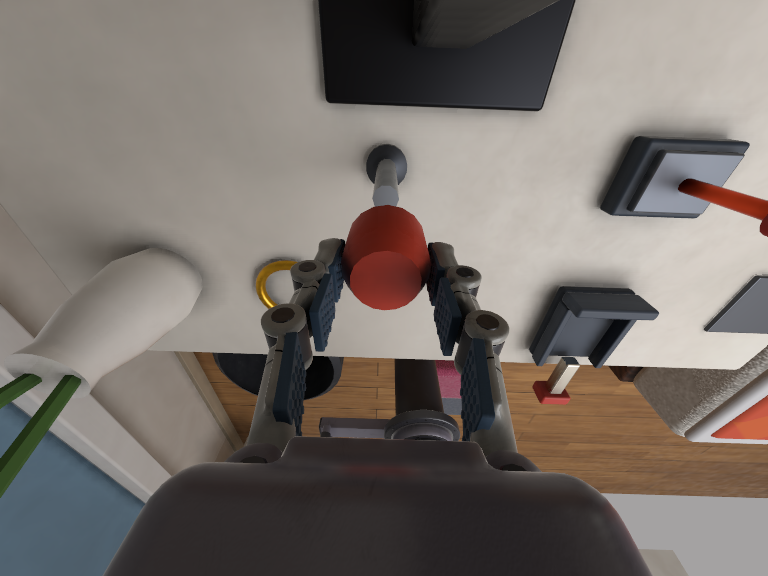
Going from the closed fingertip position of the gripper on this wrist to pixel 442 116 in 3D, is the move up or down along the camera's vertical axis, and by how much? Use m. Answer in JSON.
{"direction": "up", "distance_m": 0.193}

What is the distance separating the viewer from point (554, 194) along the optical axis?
370mm

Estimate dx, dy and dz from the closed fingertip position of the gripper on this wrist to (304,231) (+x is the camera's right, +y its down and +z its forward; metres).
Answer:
(-0.118, -0.077, 0.267)

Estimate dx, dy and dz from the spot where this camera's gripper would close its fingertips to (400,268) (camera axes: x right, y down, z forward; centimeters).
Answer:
(0.7, -0.3, -1.4)

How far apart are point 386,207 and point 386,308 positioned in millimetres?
54

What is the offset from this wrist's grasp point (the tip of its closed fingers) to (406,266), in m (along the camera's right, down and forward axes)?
(0.009, -0.004, -0.015)

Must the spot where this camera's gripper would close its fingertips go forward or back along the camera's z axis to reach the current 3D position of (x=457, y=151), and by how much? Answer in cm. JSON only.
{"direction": "forward", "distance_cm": 20.2}

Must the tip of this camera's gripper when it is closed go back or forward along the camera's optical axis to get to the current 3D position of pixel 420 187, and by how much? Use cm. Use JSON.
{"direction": "forward", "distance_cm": 22.8}

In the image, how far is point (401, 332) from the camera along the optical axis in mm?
524

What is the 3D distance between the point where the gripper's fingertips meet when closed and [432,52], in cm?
27.1

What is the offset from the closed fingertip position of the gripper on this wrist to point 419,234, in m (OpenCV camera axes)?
(0.017, -0.021, -0.002)

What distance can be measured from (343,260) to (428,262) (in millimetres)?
42

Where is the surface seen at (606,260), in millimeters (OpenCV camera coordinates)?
(344, -43, 427)

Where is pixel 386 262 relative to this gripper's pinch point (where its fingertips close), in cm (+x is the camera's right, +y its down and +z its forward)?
(0.0, -0.5, -1.6)

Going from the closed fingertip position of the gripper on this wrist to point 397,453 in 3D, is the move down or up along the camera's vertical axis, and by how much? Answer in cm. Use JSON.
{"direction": "down", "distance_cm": 3.7}

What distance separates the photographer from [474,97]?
0.975ft

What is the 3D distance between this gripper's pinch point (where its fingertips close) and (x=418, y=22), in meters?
0.206

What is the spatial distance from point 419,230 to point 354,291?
4.7cm

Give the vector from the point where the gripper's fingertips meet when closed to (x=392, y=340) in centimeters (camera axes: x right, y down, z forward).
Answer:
(1.6, 10.8, 39.7)

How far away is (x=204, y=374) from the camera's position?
1929mm
